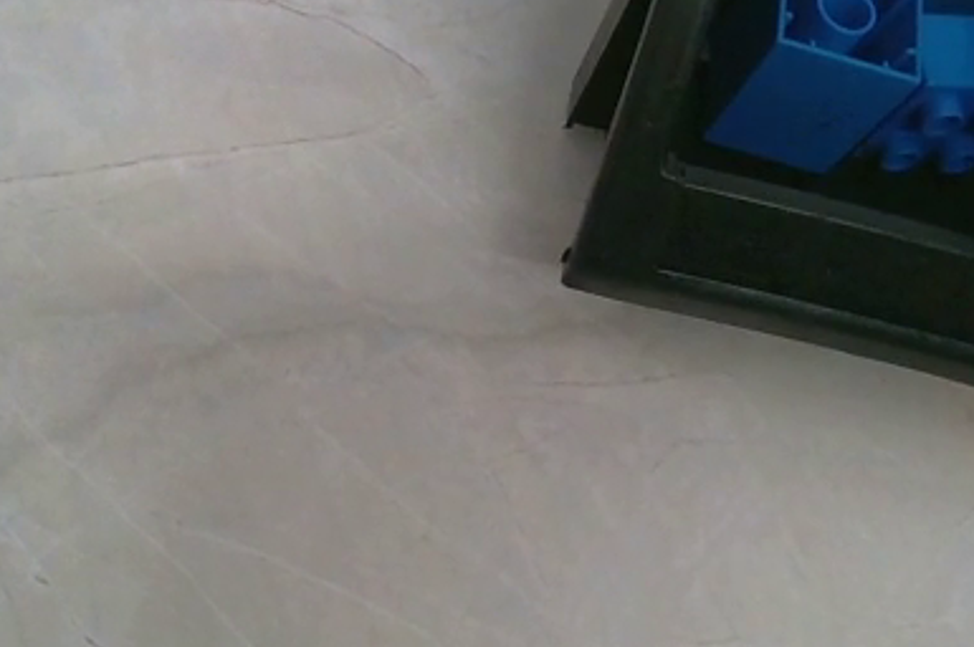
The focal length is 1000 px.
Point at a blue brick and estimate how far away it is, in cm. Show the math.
Location: (813, 59)
Endpoints: (727, 26), (916, 83)
Span in pixels = √((916 − 727)² + (83 − 26)²) = 197 px
True span ≈ 4.2 cm
Distance = focal length × true span ÷ span in pixels = 1000 × 4.2 ÷ 197 = 21.3 cm
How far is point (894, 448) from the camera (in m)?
0.22
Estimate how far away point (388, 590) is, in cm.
19.0
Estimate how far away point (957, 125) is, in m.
0.22
